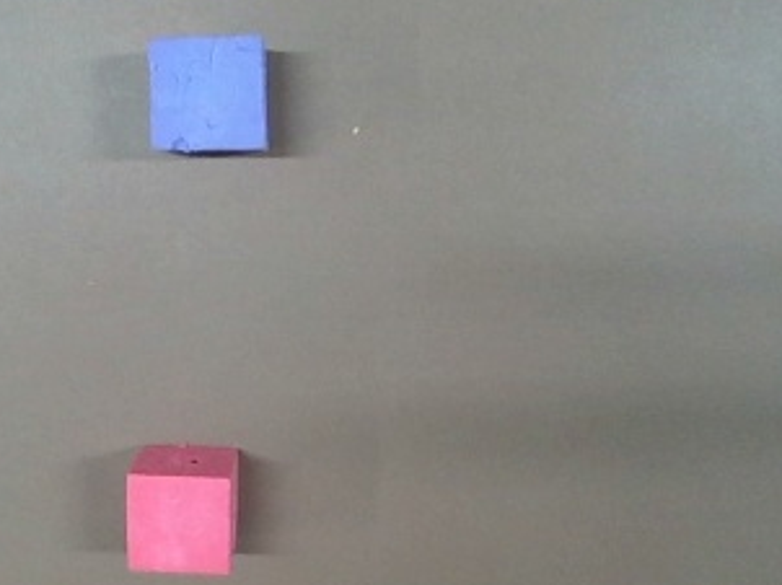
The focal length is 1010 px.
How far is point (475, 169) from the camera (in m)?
0.59
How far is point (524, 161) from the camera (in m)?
0.59
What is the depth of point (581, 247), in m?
0.60
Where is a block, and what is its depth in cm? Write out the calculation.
Location: (182, 487)
Edges: (183, 446), (183, 573)
Size in the image = 573 - 446 = 127 px
Real size ~ 7.6 cm
Depth = focal length * real size / size in the image = 1010 * 7.6 / 127 = 60.4 cm
